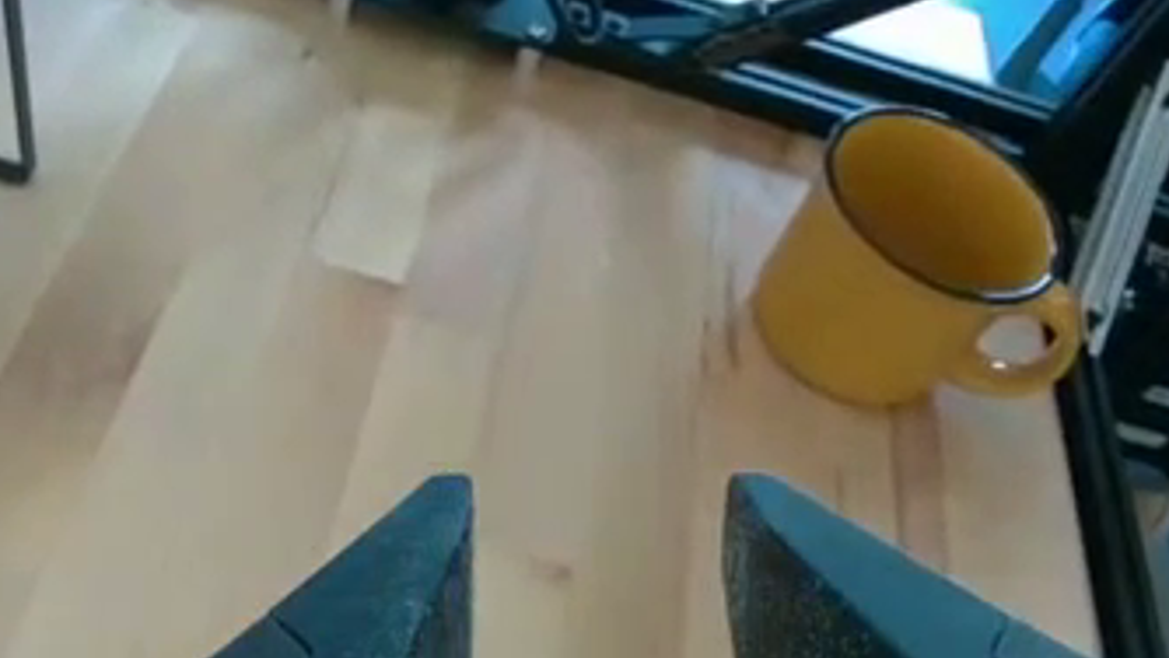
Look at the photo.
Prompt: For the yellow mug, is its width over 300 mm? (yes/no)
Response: No.

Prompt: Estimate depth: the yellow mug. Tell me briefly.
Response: 534 mm.

